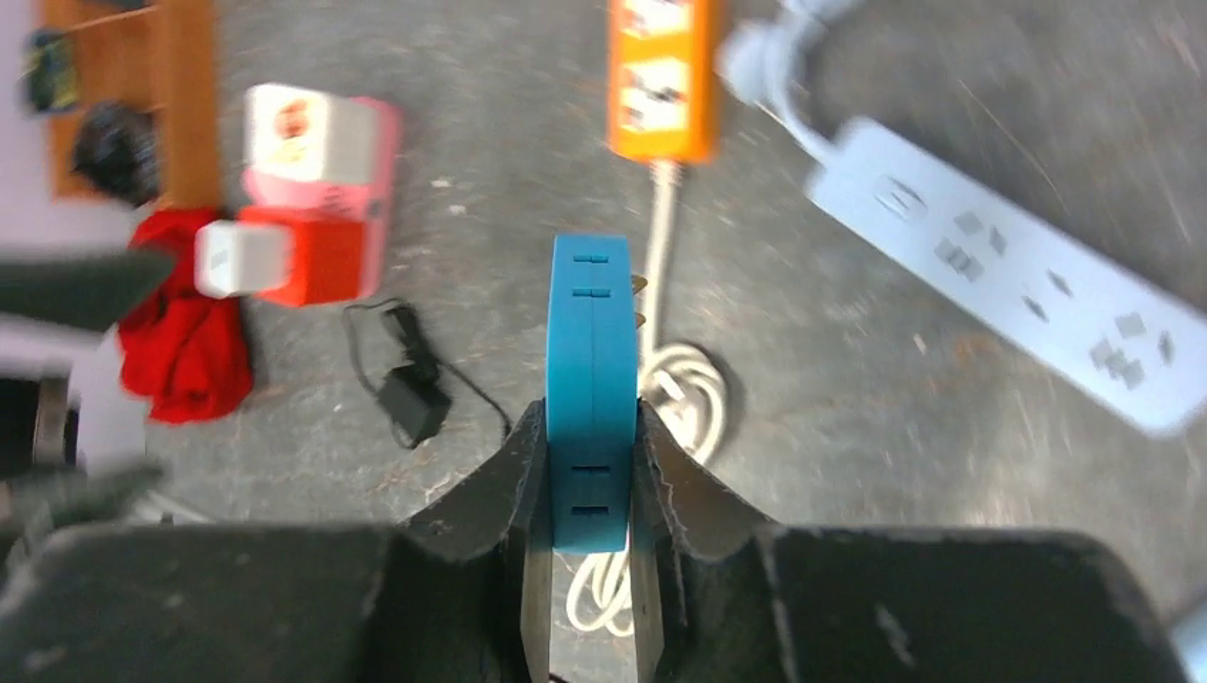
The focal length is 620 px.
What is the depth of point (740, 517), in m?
0.08
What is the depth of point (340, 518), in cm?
55.3
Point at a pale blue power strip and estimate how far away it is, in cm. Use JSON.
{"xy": [592, 316], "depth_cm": 11.8}
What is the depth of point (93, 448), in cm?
76.5
